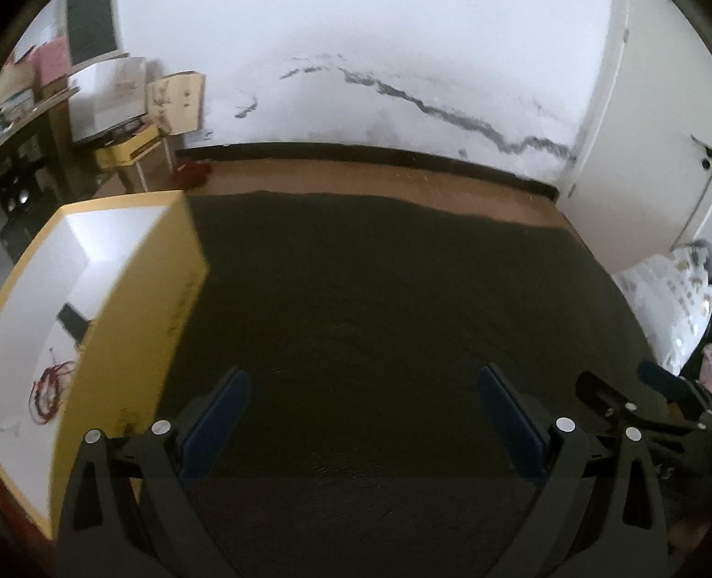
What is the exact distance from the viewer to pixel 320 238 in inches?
13.70

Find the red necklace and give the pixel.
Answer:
(50, 389)

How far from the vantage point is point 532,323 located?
0.290m

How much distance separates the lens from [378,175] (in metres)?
1.401

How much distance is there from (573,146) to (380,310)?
75.60 inches

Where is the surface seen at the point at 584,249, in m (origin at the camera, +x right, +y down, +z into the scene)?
(0.458, -0.079, 0.421)

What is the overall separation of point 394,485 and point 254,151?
1.662 meters

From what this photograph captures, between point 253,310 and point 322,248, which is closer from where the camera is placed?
point 253,310

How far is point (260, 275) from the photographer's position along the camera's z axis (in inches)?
11.83

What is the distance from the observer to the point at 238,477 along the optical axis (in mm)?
168

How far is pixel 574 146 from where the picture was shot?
122.3cm

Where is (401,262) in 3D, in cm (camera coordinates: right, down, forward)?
(5.4, -3.2, 33.4)

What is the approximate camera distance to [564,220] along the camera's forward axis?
4.578ft

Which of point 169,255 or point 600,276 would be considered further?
point 600,276

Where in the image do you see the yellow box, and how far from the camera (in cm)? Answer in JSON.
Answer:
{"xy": [144, 311], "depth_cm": 17.6}

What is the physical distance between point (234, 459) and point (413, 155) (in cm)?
159.3

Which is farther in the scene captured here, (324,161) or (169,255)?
(324,161)

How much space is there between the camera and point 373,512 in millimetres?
161

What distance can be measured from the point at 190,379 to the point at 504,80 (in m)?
1.729
